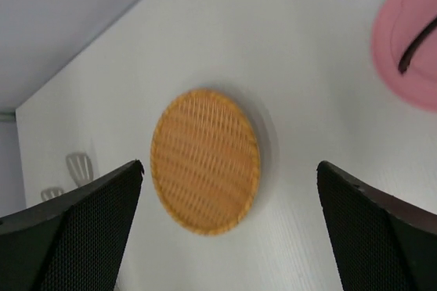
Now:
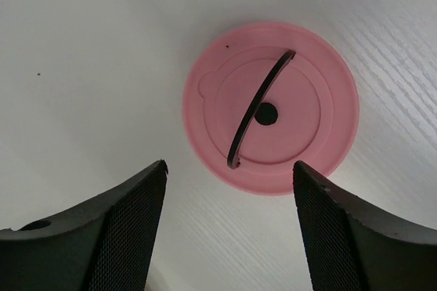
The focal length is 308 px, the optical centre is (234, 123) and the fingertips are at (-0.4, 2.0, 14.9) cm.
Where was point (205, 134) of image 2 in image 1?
[388, 38]
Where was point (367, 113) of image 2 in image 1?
out of view
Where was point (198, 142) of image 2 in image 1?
[378, 43]
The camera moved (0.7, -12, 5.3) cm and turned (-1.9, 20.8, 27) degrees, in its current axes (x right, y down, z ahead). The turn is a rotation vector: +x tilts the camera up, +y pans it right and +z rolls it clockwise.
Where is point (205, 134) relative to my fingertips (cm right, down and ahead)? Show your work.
Same point in image 1: (388, 38)
Lens distortion: small
With the camera's turn undone = (388, 38) rotated by (1.9, -20.8, -27) degrees = (218, 2)
Shift in y = 2 − 134 = -132 px
Pixels from centre = 2 − 123 = -121 px
Depth = (focal length × move down − pixels from centre × move ahead) ÷ shift = (308 × (-12) − (-121) × 5.3) ÷ (-132) = (-3696 − (-641.3)) ÷ (-132) = -3054.7 ÷ (-132) = 23.1 cm
Right of the camera = (x − centre x) × depth ÷ focal length = (205 − 234) × 23.1 ÷ 308 = -2.2 cm
Down from the camera = (y − centre y) × depth ÷ focal length = (134 − 123) × 23.1 ÷ 308 = 0.8 cm
From the fingertips = (right, down, depth) − fingertips = (-2.2, 0.8, 23.1) − (-0.4, 2.0, 14.9) = (-1.8, -1.2, 8.2) cm
Between the fingers? no
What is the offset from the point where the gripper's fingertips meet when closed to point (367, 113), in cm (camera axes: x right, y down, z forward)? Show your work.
Same point in image 1: out of view, so can't triangulate
Estimated depth ≈ 21.7 cm
Right of the camera = (x − centre x) × depth ÷ focal length = (367 − 234) × 21.7 ÷ 308 = 9.4 cm
Down from the camera = (y − centre y) × depth ÷ focal length = (113 − 123) × 21.7 ÷ 308 = -0.7 cm
From the fingertips = (right, down, depth) − fingertips = (9.4, -0.7, 21.7) − (-0.4, 2.0, 14.9) = (9.8, -2.7, 6.8) cm
Between the fingers? no
